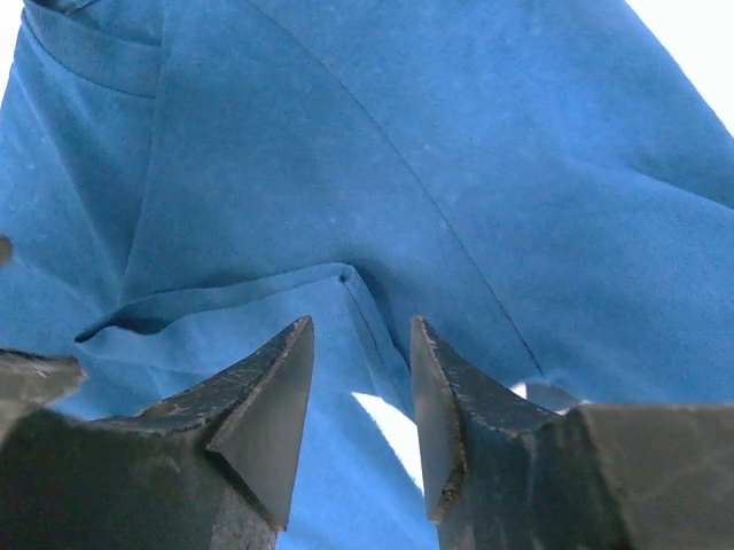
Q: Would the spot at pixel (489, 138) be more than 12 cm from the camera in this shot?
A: Yes.
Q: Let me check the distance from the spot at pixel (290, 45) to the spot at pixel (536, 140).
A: 10 cm.
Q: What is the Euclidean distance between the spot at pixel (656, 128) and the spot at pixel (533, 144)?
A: 4 cm.
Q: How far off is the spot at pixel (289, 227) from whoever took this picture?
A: 19 cm.
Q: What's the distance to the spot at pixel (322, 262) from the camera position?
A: 19 cm.
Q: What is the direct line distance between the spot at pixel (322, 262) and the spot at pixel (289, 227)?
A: 2 cm.
